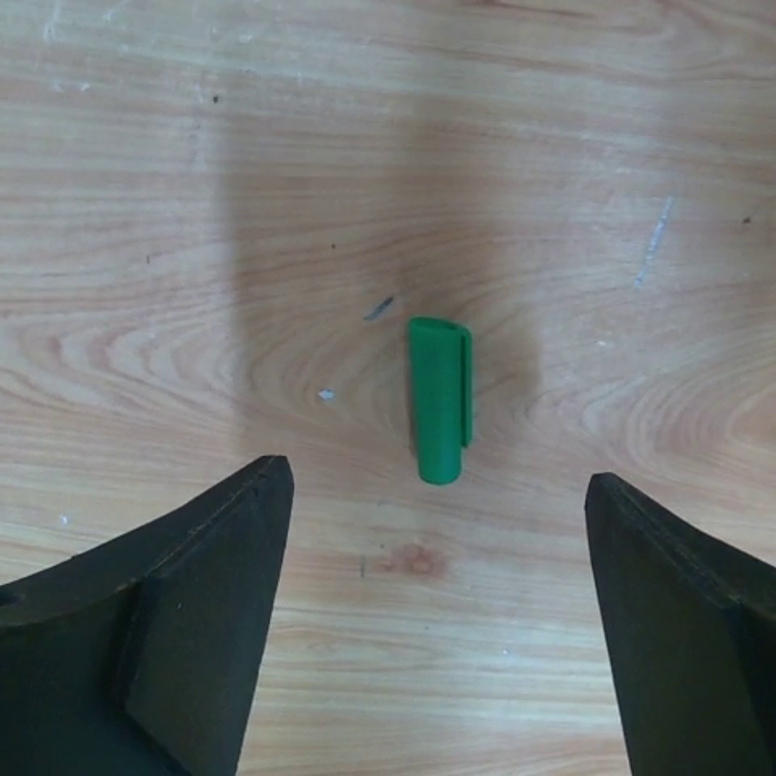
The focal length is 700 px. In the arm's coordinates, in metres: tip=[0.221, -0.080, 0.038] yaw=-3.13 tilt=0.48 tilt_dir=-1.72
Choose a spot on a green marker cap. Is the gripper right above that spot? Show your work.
Green marker cap: at (438, 338)
Spot straight below the gripper: (430, 439)
Gap right in the image ≈ 0.001 m
Gap up in the image ≈ 0.025 m
Image right, in the arm's axes = (cos(yaw), sin(yaw)) = (cos(-3.13), sin(-3.13)) = (-1.000, -0.012)
Image up, in the arm's axes = (-sin(yaw), cos(yaw)) = (0.012, -1.000)
Move = gap right × image right + gap up × image up = 0.001 × (-1.000, -0.012) + 0.025 × (0.012, -1.000) = (-0.001, -0.025) m
Goal = tip + move = (0.221, -0.080) + (-0.001, -0.025) = (0.220, -0.105) m
Length of the move = √((-0.001)² + (-0.025)²) = 0.025 m
Lined up (within 0.02 m)? 0.025 ≥ 0.02, so no
